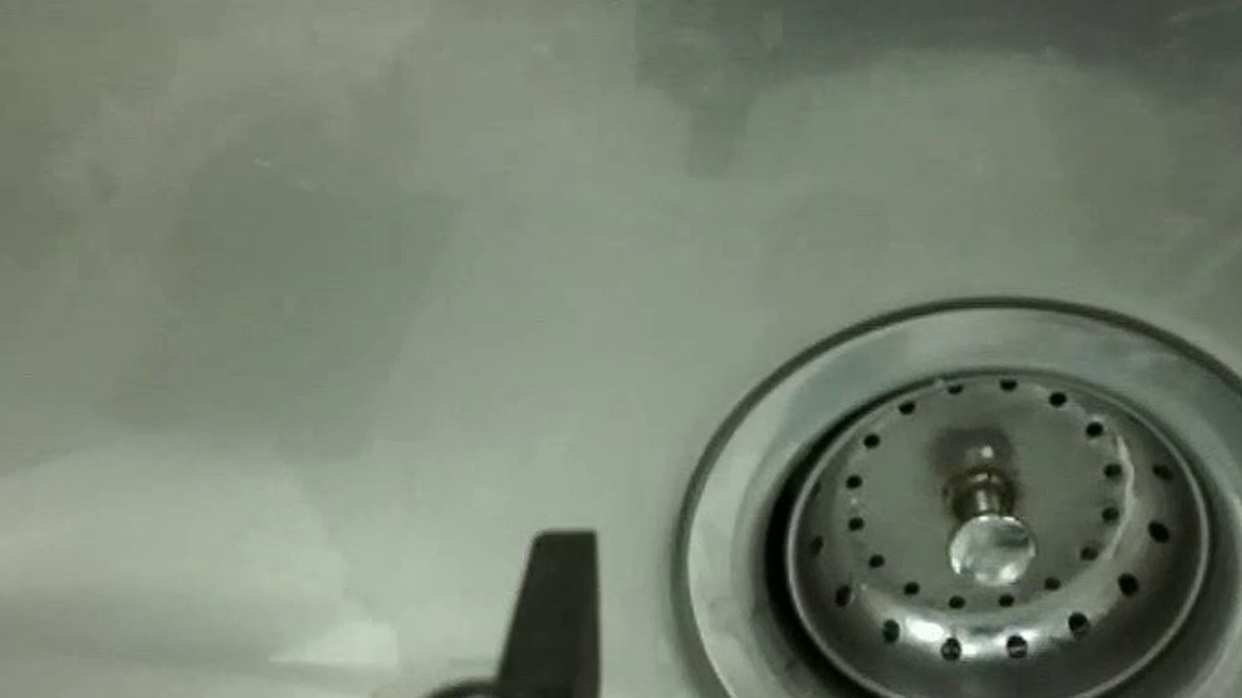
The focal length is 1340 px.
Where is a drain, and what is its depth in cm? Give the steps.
Location: (991, 548)
Edges: (785, 577), (1204, 517)
Span in pixels = sqrt((1204 - 785)^2 + (577 - 517)^2) = 423 px
Real span: about 7.7 cm
Distance = focal length * real span / span in pixels = 1340 * 7.7 / 423 = 24.4 cm
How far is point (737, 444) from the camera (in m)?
0.238
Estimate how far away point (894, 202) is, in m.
0.214
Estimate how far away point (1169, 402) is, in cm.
22.8
